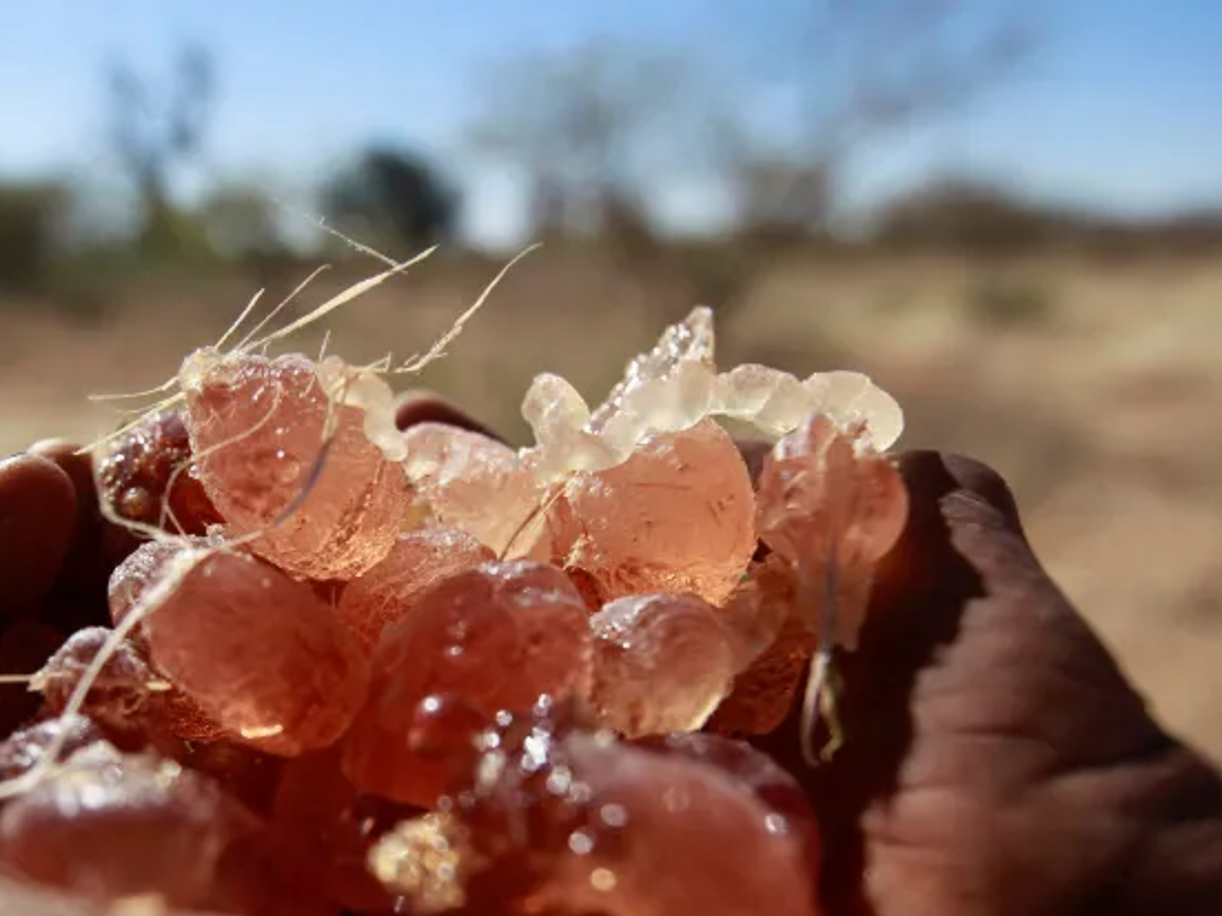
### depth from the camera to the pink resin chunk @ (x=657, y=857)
Roughly 18.1 cm from the viewpoint.

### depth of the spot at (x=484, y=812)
Roughly 18.9 cm from the viewpoint.

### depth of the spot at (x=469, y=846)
Roughly 18.8 cm from the viewpoint.

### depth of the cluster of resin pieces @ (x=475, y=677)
Roughly 20.7 cm from the viewpoint.

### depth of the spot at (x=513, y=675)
Roughly 20.8 cm from the viewpoint.

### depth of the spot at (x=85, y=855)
Roughly 17.6 cm from the viewpoint.

